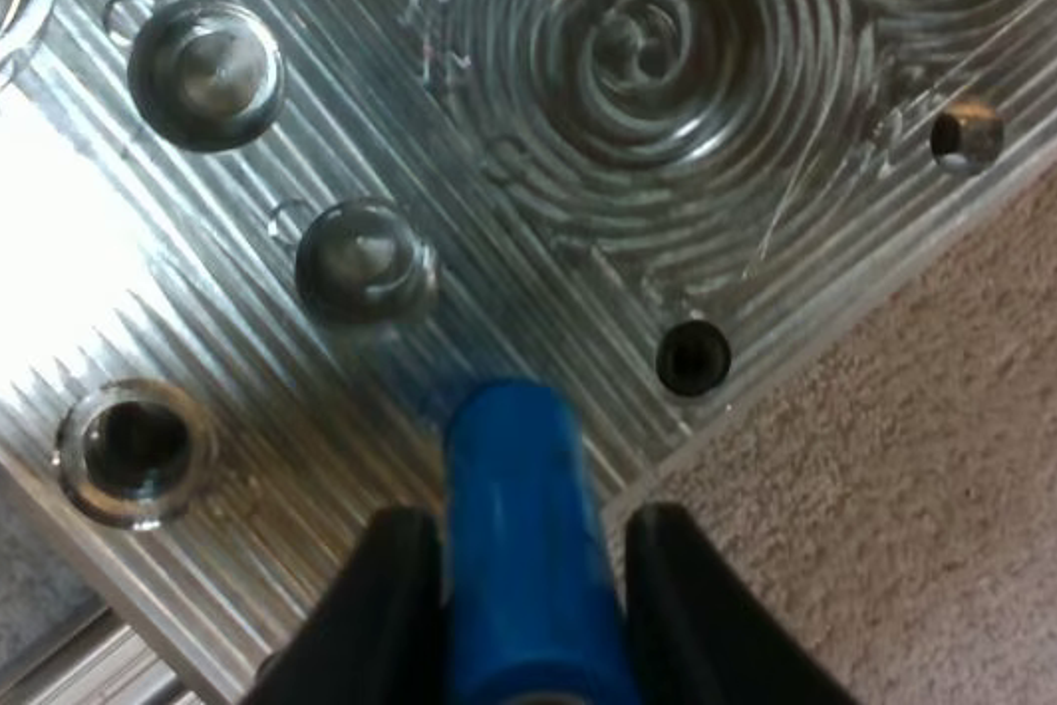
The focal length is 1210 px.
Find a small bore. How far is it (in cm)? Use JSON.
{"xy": [696, 356], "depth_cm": 16.3}
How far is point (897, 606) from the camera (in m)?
0.240
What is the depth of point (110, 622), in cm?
19.5
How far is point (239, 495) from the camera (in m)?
0.155
